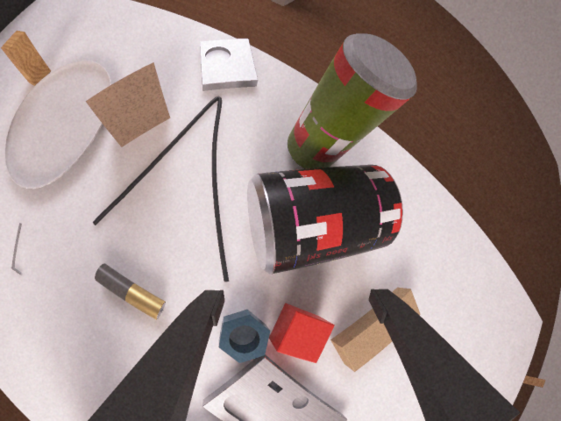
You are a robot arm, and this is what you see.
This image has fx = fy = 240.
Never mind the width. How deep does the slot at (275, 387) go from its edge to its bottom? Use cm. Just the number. 1
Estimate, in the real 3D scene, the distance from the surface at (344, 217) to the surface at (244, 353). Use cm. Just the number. 13
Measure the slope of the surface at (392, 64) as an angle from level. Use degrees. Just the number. 0
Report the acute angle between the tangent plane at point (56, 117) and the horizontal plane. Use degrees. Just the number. 0
